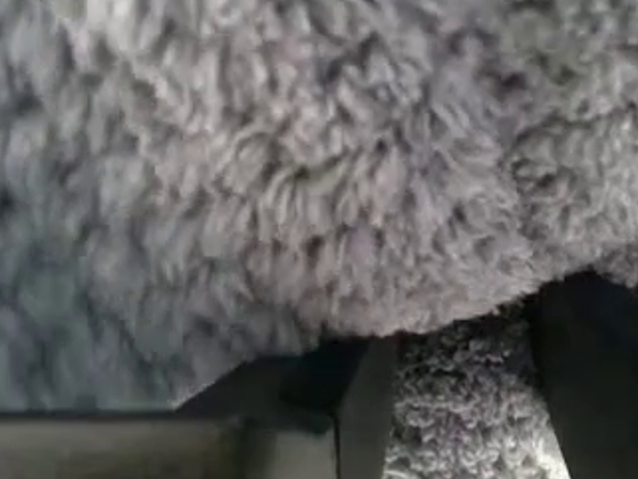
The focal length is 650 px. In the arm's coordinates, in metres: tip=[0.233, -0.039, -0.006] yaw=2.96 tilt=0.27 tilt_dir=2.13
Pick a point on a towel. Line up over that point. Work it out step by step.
Towel: pixel (456, 408)
Going straight down, the gripper lands at: (470, 287)
Gap right in the picture ≈ -0.007 m
Gap up in the picture ≈ -0.006 m
Picture right, in the arm's axes = (cos(yaw), sin(yaw)) = (cos(2.96), sin(2.96)) = (-0.984, 0.181)
Picture up, in the arm's axes = (-sin(yaw), cos(yaw)) = (-0.181, -0.984)
Move = gap right × picture right + gap up × picture up = -0.007 × (-0.984, 0.181) + (-0.006) × (-0.181, -0.984) = (0.008, 0.005) m
Target = tip + move = (0.233, -0.039) + (0.008, 0.005) = (0.241, -0.034) m
Length of the move = √(0.008² + 0.005²) = 0.009 m
Lined up before the move (within 0.02 m)? 0.009 < 0.02, so yes
